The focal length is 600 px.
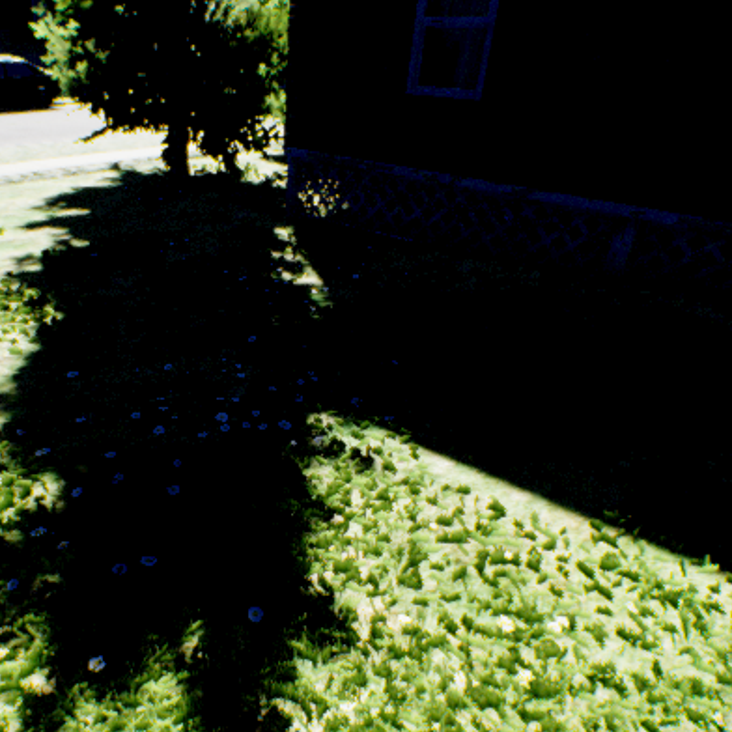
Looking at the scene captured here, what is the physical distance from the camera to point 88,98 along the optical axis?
33.6 feet

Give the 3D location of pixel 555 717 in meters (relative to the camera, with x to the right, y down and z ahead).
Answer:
(0.78, 1.49, 2.60)

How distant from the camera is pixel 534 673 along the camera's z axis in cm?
285

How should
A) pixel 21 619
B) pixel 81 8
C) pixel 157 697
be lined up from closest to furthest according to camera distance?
pixel 157 697 → pixel 21 619 → pixel 81 8

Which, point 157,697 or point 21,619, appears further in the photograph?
point 21,619

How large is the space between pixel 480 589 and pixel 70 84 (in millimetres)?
10828

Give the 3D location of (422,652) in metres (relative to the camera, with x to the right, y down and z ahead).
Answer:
(0.26, 1.39, 2.89)

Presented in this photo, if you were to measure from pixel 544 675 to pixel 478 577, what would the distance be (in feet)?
2.12

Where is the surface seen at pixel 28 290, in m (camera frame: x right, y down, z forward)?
(-3.71, -0.83, 6.14)

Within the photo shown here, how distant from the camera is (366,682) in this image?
265 cm

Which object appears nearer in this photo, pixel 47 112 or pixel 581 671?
pixel 581 671

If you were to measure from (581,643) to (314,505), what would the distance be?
5.19ft

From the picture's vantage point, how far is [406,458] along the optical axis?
4.23 meters

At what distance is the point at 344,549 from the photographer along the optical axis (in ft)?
11.1

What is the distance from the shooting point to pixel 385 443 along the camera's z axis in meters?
4.42

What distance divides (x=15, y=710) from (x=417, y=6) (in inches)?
324

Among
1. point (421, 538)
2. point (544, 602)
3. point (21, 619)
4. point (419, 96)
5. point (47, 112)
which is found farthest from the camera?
point (47, 112)

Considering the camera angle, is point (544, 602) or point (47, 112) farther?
point (47, 112)

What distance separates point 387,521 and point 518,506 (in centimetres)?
90

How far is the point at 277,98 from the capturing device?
12.0 m

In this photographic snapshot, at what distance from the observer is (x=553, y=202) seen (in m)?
7.51

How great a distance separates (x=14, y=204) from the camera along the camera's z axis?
9374 millimetres

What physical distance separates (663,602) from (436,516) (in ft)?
4.02
